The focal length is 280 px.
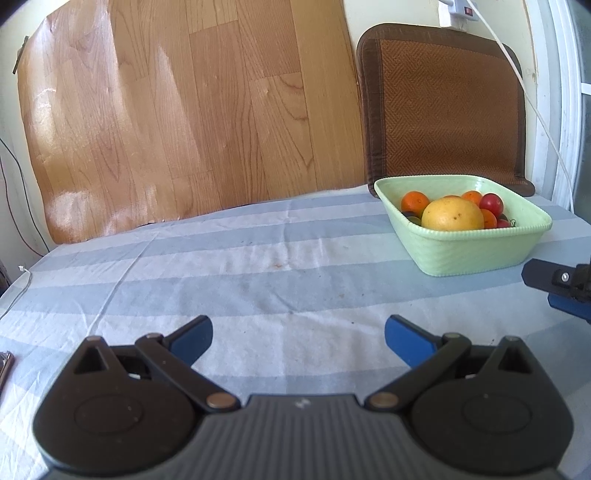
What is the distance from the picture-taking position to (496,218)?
0.808 ft

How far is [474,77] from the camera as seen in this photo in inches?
14.01

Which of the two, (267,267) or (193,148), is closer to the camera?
(267,267)

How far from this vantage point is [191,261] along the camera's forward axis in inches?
12.48

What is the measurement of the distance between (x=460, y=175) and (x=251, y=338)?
33.5 centimetres

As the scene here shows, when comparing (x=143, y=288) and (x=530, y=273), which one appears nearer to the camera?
(x=530, y=273)

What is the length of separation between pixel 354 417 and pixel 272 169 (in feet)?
1.521

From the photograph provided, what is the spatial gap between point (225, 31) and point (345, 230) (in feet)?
1.272

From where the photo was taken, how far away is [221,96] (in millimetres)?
397

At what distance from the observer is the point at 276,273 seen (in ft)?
0.893

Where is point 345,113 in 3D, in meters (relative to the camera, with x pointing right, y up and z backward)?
(0.073, 0.238, -0.420)

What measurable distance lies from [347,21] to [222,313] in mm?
478

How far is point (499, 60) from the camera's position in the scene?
0.328 meters

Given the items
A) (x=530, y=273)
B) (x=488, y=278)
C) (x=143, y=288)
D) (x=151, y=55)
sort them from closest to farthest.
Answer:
1. (x=530, y=273)
2. (x=488, y=278)
3. (x=143, y=288)
4. (x=151, y=55)

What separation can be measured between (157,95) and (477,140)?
1.986ft

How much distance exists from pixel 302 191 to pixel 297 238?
0.187m

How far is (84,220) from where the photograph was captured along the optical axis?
47.6 centimetres

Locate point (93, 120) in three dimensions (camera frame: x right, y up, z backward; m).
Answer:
(-0.423, 0.269, -0.387)

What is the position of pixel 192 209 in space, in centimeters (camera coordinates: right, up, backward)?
(-20.9, 8.5, -49.1)

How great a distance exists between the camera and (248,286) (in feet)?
0.852

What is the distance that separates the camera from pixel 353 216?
0.377m

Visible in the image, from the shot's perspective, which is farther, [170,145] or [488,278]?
[170,145]

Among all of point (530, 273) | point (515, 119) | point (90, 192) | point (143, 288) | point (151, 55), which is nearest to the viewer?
point (530, 273)
